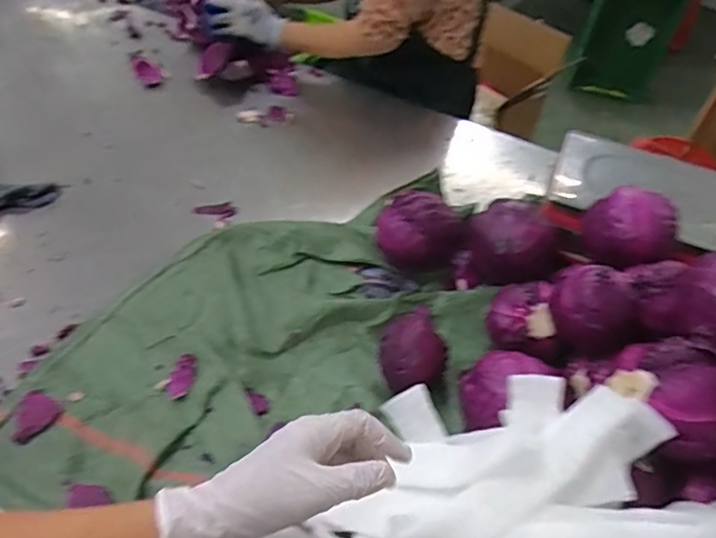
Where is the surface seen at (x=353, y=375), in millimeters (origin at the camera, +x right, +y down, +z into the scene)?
(-5, 139, 731)

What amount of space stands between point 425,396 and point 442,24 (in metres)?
0.954

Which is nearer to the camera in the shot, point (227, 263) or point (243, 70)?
point (227, 263)

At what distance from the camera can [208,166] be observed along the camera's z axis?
39.79 inches

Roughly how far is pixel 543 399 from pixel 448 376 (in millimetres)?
179

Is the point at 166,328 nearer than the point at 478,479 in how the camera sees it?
No

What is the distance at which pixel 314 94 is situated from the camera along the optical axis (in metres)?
1.310

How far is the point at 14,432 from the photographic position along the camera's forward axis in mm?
656

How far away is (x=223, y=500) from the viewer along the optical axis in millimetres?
339

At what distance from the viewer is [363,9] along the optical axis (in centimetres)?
126.3

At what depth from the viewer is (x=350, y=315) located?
2.607 ft

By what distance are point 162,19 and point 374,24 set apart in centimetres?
107.7

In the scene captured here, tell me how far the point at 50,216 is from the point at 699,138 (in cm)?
261.4

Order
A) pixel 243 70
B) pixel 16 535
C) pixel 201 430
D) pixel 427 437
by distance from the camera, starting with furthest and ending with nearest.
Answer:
pixel 243 70 → pixel 201 430 → pixel 427 437 → pixel 16 535

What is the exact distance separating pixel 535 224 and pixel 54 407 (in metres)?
0.678

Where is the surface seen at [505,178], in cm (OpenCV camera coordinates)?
(28.7, -17.6, 108.8)

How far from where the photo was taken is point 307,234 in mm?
912

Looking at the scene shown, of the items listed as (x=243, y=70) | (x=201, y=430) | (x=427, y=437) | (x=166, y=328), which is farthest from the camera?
(x=243, y=70)

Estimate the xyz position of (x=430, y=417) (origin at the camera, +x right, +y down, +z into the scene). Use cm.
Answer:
(7.9, 16.3, 61.5)

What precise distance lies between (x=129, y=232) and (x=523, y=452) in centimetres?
81.2

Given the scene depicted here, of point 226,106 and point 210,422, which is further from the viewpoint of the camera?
point 226,106

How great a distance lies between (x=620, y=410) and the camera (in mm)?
507

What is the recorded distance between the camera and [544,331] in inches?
27.14
